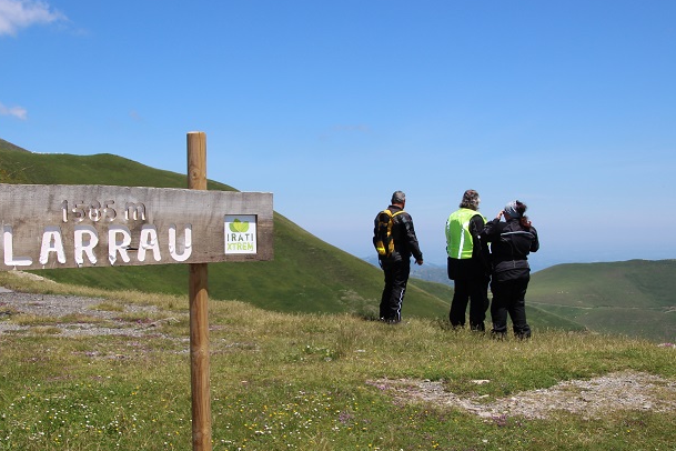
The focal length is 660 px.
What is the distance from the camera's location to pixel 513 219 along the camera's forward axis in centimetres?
1545

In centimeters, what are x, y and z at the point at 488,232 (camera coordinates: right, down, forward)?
(345, 17, 1540)

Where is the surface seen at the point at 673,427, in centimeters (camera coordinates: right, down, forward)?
(426, 257, 862)

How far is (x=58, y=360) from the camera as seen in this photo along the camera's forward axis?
38.1 ft

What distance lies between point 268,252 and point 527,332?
999 cm

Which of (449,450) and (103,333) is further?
(103,333)

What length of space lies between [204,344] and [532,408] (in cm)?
521

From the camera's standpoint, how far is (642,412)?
924cm

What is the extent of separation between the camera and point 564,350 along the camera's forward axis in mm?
13465

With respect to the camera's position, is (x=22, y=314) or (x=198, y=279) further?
(x=22, y=314)

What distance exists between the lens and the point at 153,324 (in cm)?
1818

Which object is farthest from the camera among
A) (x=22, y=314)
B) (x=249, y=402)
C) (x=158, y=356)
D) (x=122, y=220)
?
(x=22, y=314)

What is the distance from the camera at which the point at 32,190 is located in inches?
215

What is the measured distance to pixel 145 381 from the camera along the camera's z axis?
33.5 ft

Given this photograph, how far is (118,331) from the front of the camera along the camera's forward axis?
16795 millimetres

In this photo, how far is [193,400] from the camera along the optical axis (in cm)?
646

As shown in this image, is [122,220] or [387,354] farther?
[387,354]

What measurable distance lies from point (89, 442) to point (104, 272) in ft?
214

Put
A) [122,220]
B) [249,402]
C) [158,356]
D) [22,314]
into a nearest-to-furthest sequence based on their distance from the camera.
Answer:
[122,220]
[249,402]
[158,356]
[22,314]

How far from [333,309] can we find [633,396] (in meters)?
69.0

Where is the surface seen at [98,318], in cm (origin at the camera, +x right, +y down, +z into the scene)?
(-701, 271, 1901)

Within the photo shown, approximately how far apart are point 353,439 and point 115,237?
395 centimetres

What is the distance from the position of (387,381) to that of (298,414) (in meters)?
2.51
